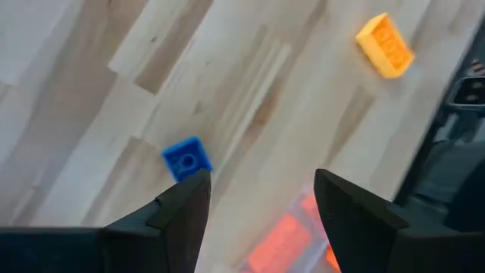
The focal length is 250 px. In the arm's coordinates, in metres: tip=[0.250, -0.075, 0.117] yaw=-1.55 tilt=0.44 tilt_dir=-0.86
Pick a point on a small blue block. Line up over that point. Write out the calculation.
Small blue block: pixel (186, 160)
Where the gripper would land: (208, 149)
Offset right in the picture ≈ -0.022 m
Offset up in the picture ≈ -0.008 m
Picture right, in the arm's axes = (cos(yaw), sin(yaw)) = (cos(-1.55), sin(-1.55)) = (0.021, -1.000)
Picture up, in the arm's axes = (-sin(yaw), cos(yaw)) = (1.000, 0.021)
Move = offset right · picture right + offset up · picture up = -0.022 · (0.021, -1.000) + (-0.008) · (1.000, 0.021) = (-0.008, 0.022) m
Target = tip + move = (0.250, -0.075) + (-0.008, 0.022) = (0.242, -0.053) m
Distance to move = √((-0.008)² + 0.022²) = 0.023 m
Lined up before the move (within 0.02 m)? 0.023 ≥ 0.02, so no
